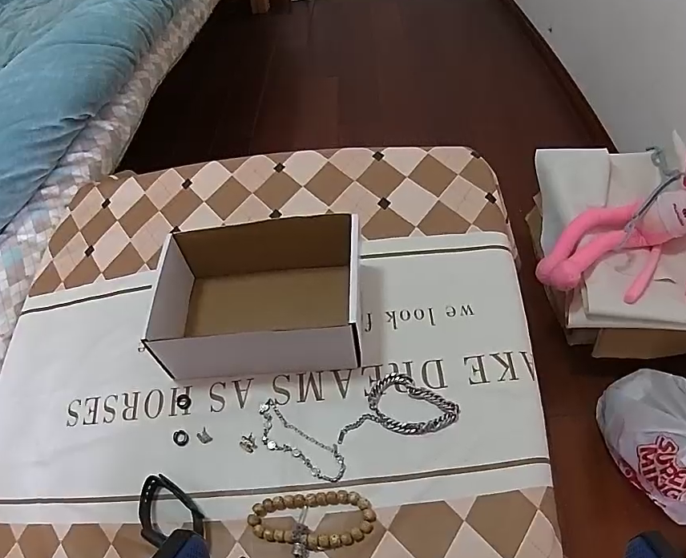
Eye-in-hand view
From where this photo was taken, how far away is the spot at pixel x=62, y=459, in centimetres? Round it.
40 centimetres
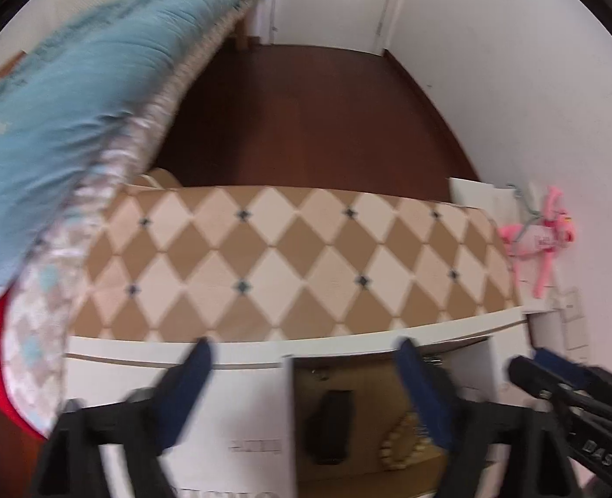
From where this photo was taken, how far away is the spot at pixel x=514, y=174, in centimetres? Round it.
74 centimetres
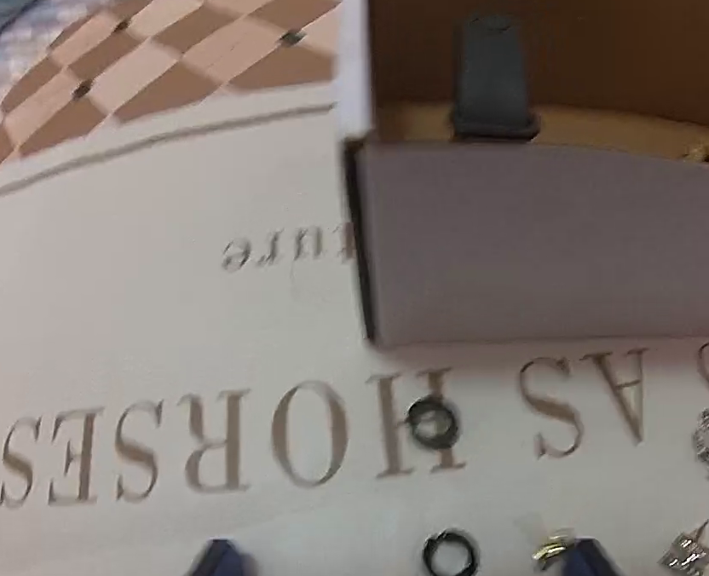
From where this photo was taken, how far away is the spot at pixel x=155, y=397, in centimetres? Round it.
14 centimetres
